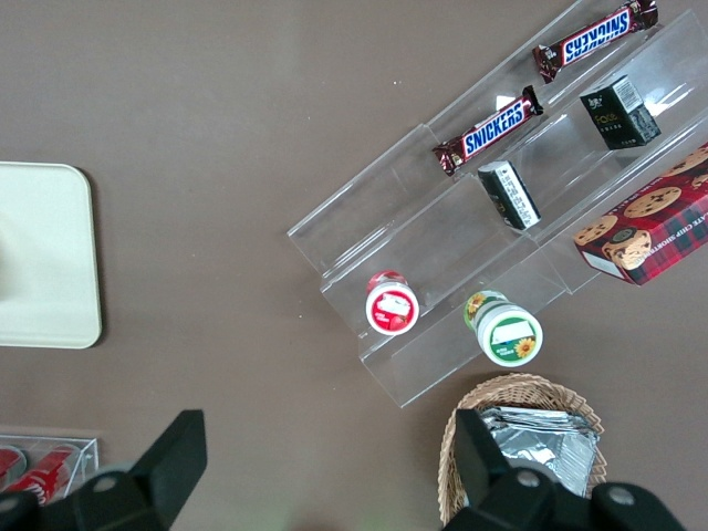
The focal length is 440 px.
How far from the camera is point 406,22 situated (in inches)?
21.08

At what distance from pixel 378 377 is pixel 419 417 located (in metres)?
0.110

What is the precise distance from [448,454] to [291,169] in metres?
0.446

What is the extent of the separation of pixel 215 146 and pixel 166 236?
0.137 m

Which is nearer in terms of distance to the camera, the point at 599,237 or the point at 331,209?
the point at 599,237

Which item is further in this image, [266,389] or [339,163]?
[266,389]

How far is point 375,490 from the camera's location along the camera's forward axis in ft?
2.165

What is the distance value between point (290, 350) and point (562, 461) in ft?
1.270

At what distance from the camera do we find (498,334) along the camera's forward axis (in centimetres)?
38.0

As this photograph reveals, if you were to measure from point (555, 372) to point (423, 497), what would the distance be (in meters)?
0.272

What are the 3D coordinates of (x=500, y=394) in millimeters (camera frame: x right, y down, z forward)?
(193, 182, 606)

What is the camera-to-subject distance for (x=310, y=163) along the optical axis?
22.38 inches

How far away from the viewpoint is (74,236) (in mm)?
579

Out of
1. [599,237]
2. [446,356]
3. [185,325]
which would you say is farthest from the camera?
[185,325]

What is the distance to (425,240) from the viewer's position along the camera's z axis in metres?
0.590

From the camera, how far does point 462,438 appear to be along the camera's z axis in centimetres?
12.8

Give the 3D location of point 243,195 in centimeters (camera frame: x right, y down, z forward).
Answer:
(-15.3, -8.8, 57.6)

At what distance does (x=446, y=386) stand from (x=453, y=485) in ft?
0.468

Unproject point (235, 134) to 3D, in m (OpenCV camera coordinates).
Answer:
(-0.160, -0.163, 0.559)

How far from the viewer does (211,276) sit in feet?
1.957

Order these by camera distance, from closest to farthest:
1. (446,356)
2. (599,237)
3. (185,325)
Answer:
1. (599,237)
2. (446,356)
3. (185,325)

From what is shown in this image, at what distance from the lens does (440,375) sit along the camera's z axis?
0.530m

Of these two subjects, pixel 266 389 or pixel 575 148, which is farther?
pixel 266 389
